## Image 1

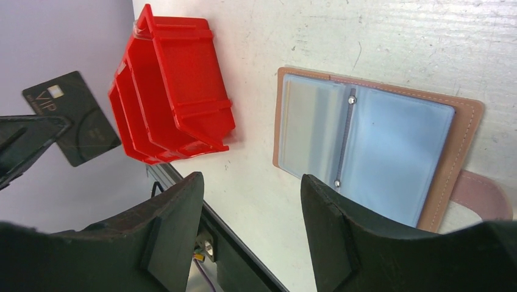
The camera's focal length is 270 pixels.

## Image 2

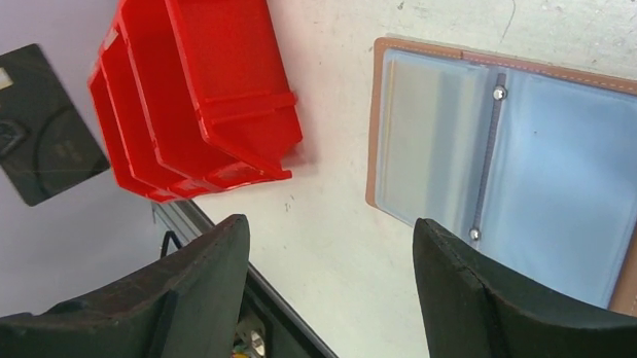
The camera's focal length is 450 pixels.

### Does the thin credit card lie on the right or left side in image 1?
left

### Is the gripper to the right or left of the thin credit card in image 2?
right

